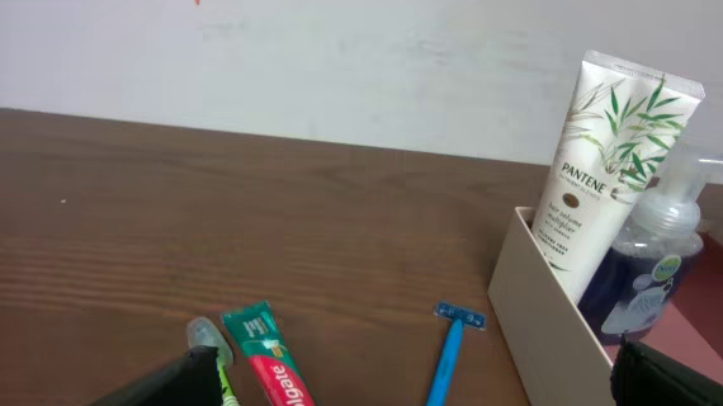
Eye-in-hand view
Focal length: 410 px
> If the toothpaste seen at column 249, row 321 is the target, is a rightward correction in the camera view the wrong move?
Yes.
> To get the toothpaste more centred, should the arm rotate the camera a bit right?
No.
